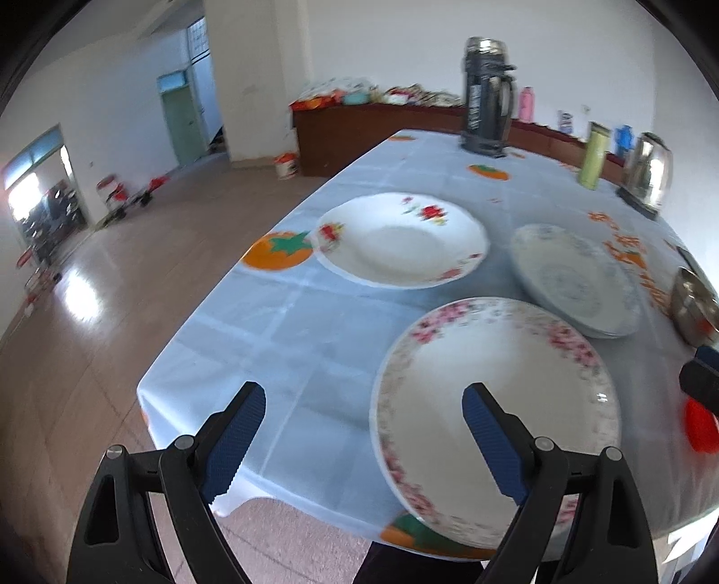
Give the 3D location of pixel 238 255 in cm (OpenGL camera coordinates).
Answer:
(-88.2, 38.5, -180.2)

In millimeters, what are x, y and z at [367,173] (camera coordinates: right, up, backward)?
(9, 253, -470)

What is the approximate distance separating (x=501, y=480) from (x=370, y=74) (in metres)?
3.070

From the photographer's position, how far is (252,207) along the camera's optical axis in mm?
2322

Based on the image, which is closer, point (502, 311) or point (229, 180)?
point (502, 311)

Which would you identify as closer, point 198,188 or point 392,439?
point 392,439

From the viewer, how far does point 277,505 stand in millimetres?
785

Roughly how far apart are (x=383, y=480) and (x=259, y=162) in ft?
13.042

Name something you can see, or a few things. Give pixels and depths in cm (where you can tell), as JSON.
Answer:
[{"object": "pink-flowered plate", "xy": [494, 385]}, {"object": "tablecloth", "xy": [277, 322], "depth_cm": 23.3}]

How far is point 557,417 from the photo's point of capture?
5.86 inches

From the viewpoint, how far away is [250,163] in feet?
10.694

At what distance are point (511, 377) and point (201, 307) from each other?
29.1cm

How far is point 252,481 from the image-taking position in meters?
0.148

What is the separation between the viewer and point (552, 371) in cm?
17.0

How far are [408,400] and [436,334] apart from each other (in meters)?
0.053

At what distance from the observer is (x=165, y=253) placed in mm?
1973

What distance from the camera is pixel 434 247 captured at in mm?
290

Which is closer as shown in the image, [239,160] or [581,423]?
[581,423]
